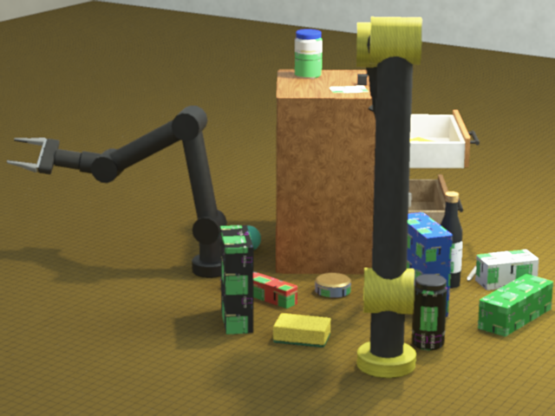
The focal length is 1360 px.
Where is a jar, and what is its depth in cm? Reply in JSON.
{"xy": [308, 54], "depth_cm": 337.9}
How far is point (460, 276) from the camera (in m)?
3.353
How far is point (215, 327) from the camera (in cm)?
305.0
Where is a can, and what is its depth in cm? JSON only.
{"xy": [333, 285], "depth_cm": 319.9}
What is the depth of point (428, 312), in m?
2.902
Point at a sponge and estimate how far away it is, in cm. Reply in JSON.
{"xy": [302, 330], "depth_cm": 294.5}
